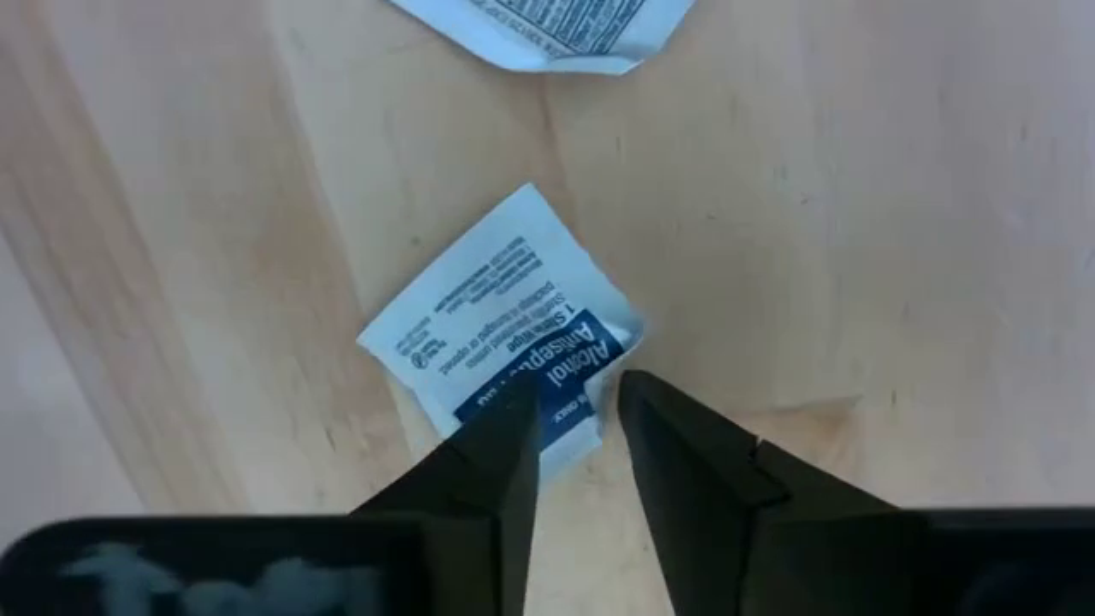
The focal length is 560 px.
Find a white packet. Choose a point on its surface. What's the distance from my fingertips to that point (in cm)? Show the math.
Where the fingertips would meet: pixel (599, 399), depth ≈ 10.9 cm
White packet: pixel (510, 308), depth ≈ 9.3 cm
Forward = object depth − fingertip depth = 9.3 − 10.9 = -1.6 cm
Right of the fingertips ≈ -1.6 cm
Down from the fingertips ≈ -1.8 cm
Distance = √(forward² + right² + down²) = √((-1.6)² + (-1.6)² + (-1.8)²) = 2.9 cm
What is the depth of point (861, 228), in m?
0.086
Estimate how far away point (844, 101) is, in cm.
8.1
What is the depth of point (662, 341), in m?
0.095
